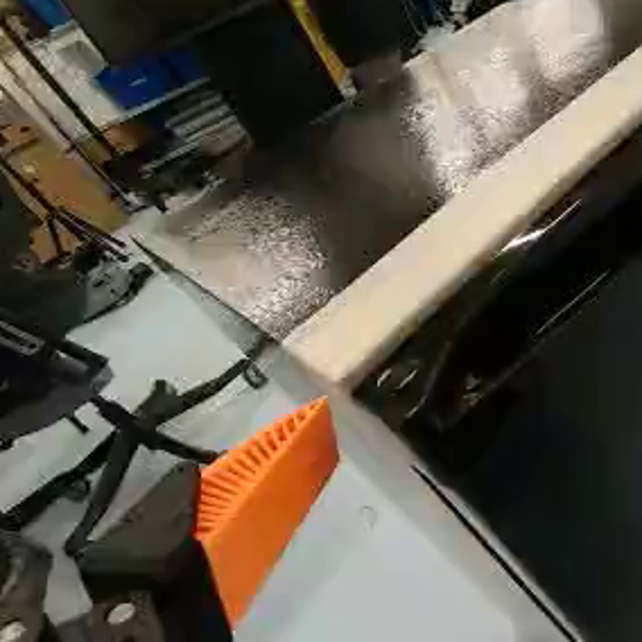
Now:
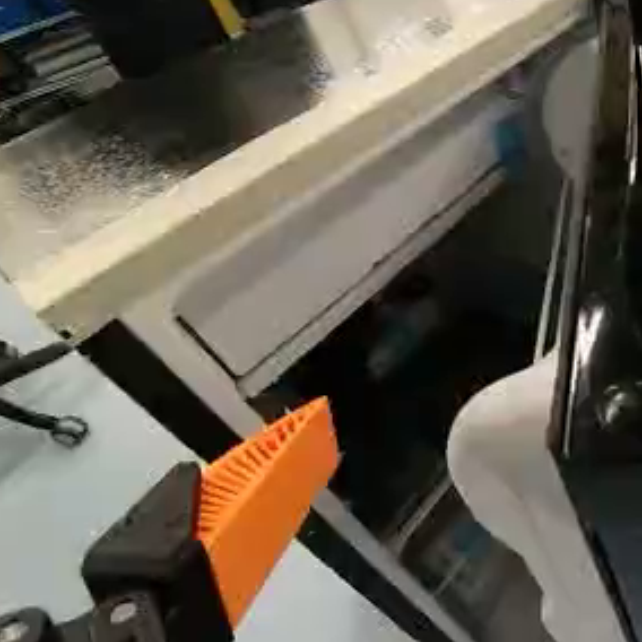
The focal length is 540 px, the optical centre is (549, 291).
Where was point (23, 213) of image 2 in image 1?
[254, 261]
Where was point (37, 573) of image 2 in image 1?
hidden
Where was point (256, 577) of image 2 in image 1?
on the gripper
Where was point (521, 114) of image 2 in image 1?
out of view
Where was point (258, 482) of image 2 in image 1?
on the gripper
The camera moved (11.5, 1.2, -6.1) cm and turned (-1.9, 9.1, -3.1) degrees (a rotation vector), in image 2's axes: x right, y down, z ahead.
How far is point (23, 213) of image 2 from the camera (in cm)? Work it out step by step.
Match in image 1: (254, 261)
Lens distortion: too large to triangulate
Estimated depth ~ 30.5 cm
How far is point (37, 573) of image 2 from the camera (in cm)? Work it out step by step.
Match in image 1: hidden, so can't triangulate
Estimated depth ~ 102.1 cm
